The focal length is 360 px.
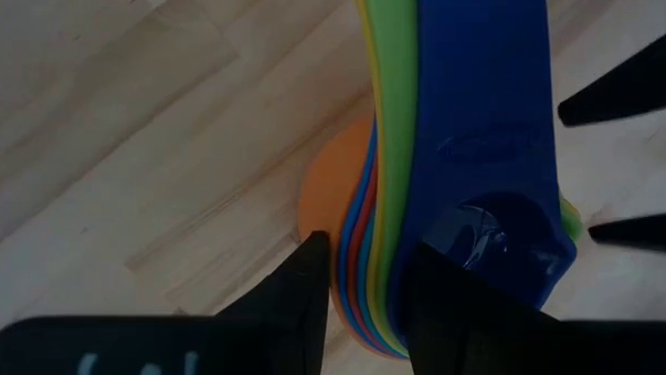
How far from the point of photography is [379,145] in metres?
0.085

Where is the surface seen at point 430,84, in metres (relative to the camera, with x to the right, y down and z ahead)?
(0.022, -0.023, 0.081)

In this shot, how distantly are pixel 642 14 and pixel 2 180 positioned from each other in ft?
0.929

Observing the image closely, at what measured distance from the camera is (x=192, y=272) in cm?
13.4

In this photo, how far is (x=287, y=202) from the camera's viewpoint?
0.141 m

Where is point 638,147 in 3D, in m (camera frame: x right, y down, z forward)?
(0.182, -0.024, 0.211)

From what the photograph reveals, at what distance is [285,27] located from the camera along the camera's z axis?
123mm

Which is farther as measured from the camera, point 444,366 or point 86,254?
point 86,254

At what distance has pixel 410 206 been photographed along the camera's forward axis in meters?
0.088

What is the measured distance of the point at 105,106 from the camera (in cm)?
11.0

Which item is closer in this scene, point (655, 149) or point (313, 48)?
point (313, 48)

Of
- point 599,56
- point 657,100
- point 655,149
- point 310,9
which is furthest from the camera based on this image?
point 655,149

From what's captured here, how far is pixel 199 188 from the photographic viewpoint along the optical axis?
0.127 metres

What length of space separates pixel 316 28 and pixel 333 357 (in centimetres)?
14.4

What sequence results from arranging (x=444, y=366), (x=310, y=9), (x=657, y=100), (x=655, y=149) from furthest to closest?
(x=655, y=149), (x=310, y=9), (x=657, y=100), (x=444, y=366)

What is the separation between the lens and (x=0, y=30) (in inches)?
3.83

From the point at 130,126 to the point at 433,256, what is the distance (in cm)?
10.0

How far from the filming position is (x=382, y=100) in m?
0.081

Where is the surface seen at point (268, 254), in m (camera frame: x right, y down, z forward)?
(-0.026, 0.027, 0.144)

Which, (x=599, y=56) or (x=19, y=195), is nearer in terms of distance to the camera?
(x=19, y=195)

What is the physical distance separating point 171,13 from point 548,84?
11.1 centimetres

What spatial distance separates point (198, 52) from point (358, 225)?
0.250 ft

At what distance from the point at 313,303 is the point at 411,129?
4.5cm
